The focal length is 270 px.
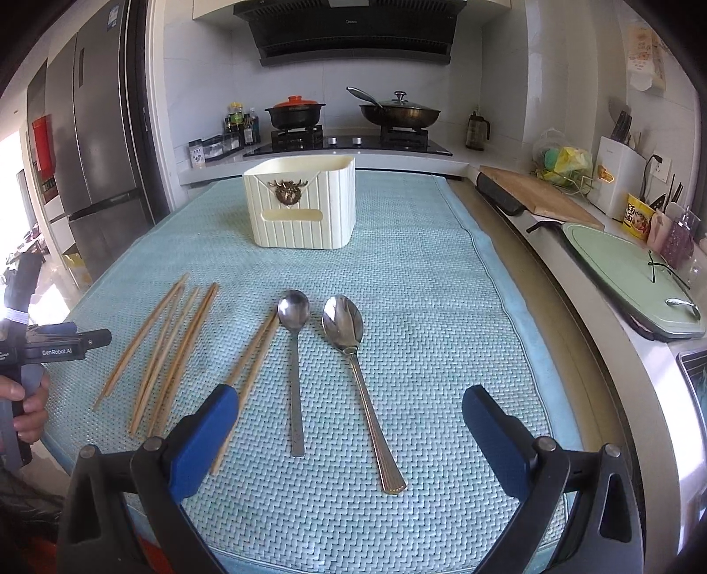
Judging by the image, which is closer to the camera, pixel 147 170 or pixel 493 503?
pixel 493 503

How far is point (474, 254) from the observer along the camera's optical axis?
39.9 cm

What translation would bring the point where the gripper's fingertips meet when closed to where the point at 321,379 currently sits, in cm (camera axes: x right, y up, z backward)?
(-2.6, -3.0, -11.0)

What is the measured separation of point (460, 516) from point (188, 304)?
0.374 meters

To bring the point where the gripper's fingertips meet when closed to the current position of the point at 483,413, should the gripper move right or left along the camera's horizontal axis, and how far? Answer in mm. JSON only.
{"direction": "right", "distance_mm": 51}

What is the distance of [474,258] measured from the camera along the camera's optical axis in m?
0.391

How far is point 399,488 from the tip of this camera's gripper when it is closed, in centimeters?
10.6

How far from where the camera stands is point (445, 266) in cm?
37.3

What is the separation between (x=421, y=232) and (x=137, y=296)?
48.3cm

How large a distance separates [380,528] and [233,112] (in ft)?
4.951

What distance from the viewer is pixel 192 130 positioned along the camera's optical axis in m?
0.790

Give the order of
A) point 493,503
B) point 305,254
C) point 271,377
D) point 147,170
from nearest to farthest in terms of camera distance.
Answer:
1. point 493,503
2. point 271,377
3. point 305,254
4. point 147,170

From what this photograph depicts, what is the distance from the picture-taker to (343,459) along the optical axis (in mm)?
181

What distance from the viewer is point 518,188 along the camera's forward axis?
1.514 feet

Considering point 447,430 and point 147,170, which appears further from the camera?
point 147,170

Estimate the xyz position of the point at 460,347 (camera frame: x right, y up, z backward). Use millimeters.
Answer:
(114, -43, -259)

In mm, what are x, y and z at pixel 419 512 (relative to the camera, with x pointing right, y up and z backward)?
(49, -146, -146)

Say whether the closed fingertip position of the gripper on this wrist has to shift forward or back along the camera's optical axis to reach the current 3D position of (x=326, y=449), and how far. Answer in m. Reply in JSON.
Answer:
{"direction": "forward", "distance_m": 0.059}

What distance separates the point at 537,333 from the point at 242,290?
14.64 inches

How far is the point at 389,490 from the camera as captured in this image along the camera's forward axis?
0.160 metres

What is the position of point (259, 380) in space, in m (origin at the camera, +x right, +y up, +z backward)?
(-0.084, -0.070, -0.236)

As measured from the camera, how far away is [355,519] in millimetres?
144

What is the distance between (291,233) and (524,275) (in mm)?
367

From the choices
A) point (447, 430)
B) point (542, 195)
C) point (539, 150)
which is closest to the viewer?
point (447, 430)

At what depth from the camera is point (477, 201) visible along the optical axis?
0.601 m

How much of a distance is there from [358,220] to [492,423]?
457 millimetres

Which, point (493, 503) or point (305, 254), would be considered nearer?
point (493, 503)
